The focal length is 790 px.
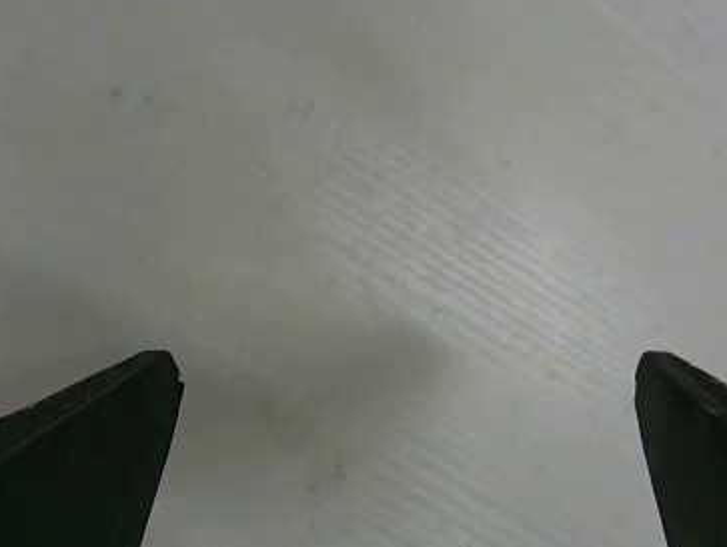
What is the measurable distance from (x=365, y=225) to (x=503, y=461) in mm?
69

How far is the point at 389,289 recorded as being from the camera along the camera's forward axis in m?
0.184

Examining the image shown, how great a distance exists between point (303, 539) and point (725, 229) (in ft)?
0.461

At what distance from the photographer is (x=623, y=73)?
0.201 m

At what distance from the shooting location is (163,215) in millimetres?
170

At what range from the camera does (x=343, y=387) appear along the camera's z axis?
18.2 cm

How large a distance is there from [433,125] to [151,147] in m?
0.064

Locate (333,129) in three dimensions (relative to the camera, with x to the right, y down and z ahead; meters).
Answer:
(-0.006, -0.033, 0.180)

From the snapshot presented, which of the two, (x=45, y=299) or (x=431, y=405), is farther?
(x=431, y=405)

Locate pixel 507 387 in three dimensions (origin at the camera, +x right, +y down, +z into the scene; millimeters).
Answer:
(36, 29, 194)

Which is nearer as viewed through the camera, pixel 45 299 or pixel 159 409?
pixel 159 409

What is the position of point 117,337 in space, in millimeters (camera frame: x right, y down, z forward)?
(-51, 13, 168)

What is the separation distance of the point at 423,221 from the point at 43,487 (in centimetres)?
10.7

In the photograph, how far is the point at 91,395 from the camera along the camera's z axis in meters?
0.121

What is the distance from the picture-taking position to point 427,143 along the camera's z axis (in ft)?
0.612

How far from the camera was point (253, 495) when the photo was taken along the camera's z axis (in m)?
0.177

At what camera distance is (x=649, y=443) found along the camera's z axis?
138 mm

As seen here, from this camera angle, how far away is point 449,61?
18.7 cm

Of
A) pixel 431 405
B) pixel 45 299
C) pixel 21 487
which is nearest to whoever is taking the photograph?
pixel 21 487

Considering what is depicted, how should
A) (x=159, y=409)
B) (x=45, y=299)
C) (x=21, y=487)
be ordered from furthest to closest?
(x=45, y=299) > (x=159, y=409) > (x=21, y=487)

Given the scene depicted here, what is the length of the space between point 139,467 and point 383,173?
8.5 centimetres

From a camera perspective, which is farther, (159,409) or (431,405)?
(431,405)

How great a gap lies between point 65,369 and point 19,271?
2.2cm
